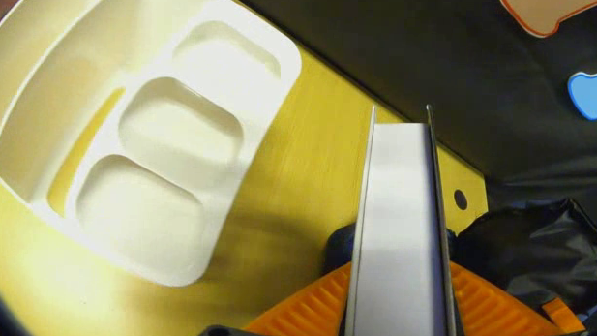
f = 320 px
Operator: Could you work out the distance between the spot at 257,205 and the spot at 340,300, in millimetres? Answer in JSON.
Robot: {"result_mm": 288}
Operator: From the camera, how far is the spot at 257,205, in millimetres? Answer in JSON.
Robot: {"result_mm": 393}
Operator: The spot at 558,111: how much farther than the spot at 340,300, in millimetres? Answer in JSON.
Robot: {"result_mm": 275}
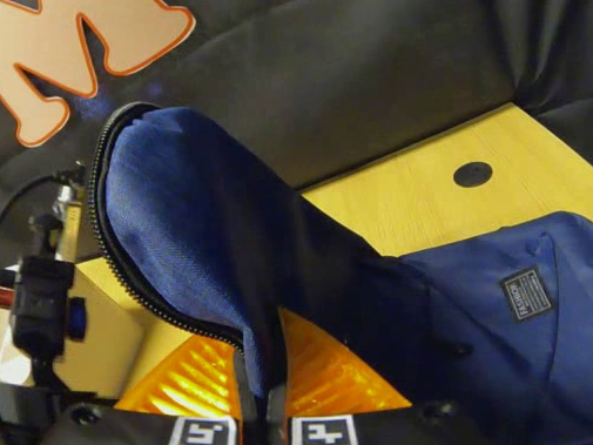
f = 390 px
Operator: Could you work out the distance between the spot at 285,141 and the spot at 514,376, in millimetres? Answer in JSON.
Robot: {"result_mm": 428}
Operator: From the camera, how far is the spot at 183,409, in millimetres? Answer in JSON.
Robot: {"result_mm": 83}
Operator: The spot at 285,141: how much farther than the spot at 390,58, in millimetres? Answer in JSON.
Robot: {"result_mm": 87}
